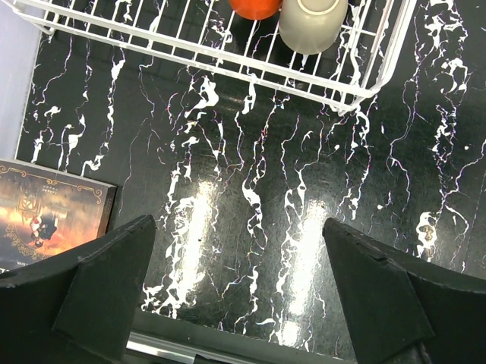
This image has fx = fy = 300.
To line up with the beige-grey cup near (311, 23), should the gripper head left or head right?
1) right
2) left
1
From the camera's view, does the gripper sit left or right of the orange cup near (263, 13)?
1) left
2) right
1
